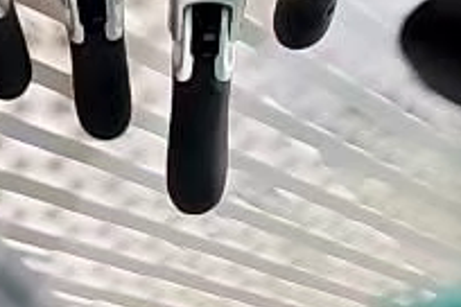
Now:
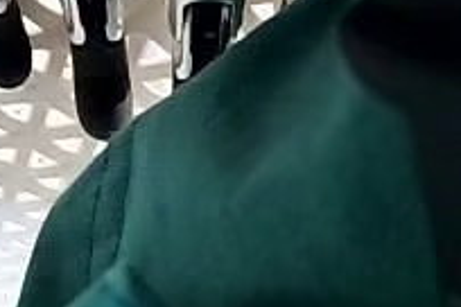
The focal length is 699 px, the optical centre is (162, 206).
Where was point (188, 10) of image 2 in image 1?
on the gripper
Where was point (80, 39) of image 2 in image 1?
on the gripper
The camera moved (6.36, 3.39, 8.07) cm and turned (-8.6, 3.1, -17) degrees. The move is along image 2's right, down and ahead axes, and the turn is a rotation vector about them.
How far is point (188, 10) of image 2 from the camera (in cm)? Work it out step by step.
In image 1: it moves with the camera, so can't triangulate
Depth by eye: about 14.6 cm
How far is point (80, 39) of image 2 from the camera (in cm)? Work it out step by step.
In image 1: it moves with the camera, so can't triangulate
Depth by eye: about 15.4 cm
